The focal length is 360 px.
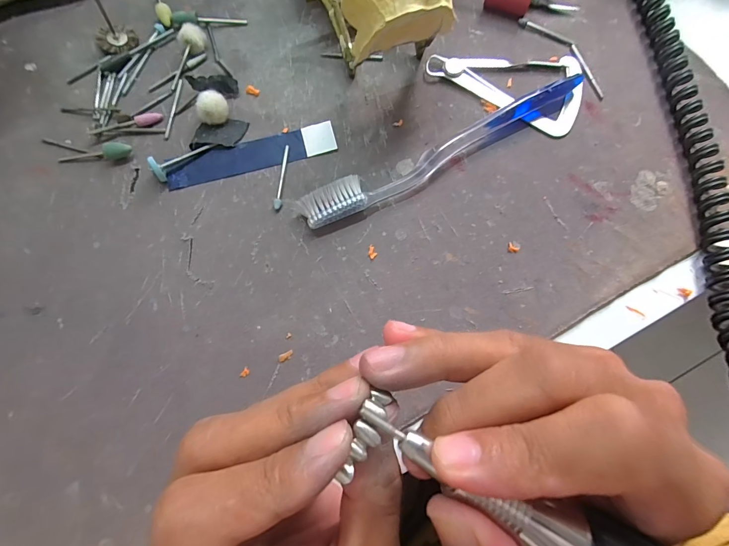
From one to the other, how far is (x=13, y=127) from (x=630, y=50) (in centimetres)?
40.5

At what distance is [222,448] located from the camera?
9.8cm

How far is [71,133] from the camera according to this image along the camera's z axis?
0.740 feet

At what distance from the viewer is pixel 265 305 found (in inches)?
7.66

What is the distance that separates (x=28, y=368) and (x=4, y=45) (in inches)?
8.56

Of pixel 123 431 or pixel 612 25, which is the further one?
pixel 612 25

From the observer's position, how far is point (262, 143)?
22.1cm

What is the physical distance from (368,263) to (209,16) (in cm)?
21.4

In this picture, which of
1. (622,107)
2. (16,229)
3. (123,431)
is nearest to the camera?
(123,431)

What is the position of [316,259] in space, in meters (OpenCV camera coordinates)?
(-0.027, -0.008, 0.201)

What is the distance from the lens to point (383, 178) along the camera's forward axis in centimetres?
21.5

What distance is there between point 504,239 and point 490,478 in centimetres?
14.5

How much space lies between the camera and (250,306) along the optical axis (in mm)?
194

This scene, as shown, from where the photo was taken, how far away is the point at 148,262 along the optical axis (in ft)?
0.659

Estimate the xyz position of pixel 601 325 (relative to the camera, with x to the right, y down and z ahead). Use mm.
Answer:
(127, 28, 191)

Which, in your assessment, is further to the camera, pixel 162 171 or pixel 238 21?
pixel 238 21

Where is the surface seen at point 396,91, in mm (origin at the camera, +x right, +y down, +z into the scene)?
(20, -118, 232)

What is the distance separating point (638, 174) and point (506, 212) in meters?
0.085

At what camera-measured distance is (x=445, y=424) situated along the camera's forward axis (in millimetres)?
102

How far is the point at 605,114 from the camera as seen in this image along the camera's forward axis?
0.226 metres

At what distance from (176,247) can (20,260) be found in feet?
0.285

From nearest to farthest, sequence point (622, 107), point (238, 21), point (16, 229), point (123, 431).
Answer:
1. point (123, 431)
2. point (16, 229)
3. point (622, 107)
4. point (238, 21)
